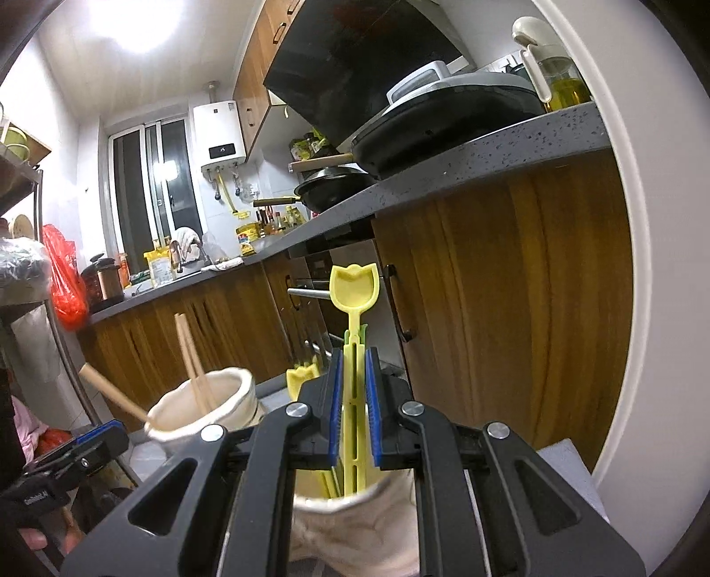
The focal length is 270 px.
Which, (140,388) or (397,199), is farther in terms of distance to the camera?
(140,388)

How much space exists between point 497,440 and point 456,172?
29.8cm

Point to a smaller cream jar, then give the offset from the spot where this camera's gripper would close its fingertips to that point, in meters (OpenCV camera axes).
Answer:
(355,524), offset (0.001, 0.070, -0.038)

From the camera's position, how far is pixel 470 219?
0.320 m

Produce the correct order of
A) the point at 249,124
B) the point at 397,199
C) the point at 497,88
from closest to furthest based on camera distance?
the point at 497,88 → the point at 397,199 → the point at 249,124

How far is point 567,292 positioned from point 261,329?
143.4cm

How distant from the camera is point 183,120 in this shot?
169.4 cm

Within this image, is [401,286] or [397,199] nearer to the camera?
[397,199]

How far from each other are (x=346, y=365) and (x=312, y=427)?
0.044m

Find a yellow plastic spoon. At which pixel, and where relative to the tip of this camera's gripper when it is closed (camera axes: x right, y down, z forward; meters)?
[355, 293], offset (0.001, -0.035, 0.026)

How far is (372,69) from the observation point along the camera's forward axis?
806 millimetres

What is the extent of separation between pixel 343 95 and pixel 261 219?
105.3cm

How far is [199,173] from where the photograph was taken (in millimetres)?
1720

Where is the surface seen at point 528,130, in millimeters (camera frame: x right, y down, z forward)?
(169, -153, 187)

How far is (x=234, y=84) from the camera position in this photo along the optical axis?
5.319 feet

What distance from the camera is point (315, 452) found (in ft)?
0.213

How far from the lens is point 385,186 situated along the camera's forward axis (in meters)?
0.394

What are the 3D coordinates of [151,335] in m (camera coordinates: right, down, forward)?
(-1.038, 0.232, 1.134)

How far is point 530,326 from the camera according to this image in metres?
0.286
